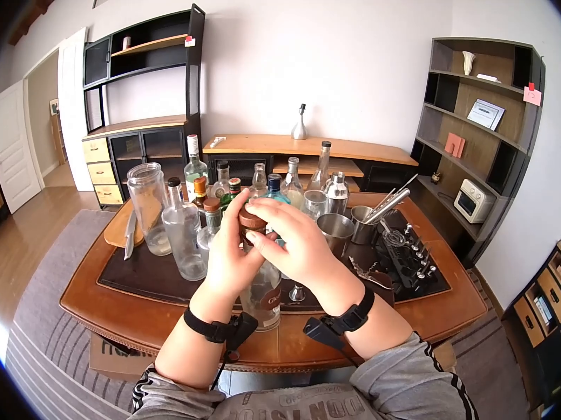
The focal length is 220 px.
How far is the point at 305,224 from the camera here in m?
0.26

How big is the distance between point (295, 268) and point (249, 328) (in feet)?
0.48

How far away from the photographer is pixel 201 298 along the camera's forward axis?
10.54 inches

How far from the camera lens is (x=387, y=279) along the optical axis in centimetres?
54.7

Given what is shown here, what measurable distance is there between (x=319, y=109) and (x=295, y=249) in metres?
1.90

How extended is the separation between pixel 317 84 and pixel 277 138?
1.987ft

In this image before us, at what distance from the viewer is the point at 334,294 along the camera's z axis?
0.27 m

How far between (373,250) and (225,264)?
1.841ft

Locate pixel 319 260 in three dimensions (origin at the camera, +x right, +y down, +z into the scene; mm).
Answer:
(48, 63, 259)

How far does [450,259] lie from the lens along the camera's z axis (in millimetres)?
609

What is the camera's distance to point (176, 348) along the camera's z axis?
0.24m

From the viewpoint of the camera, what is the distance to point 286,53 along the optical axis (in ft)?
4.38

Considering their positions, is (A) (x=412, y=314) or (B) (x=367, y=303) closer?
(B) (x=367, y=303)

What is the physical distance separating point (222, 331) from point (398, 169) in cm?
194.9

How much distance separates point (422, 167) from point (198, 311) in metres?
2.39

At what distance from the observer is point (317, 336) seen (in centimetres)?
27.5

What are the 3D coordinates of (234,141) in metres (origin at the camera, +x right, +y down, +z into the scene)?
(-0.372, -0.538, 1.627)

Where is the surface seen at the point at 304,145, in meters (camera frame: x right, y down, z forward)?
(0.207, -0.563, 1.800)

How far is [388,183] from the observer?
5.635 feet
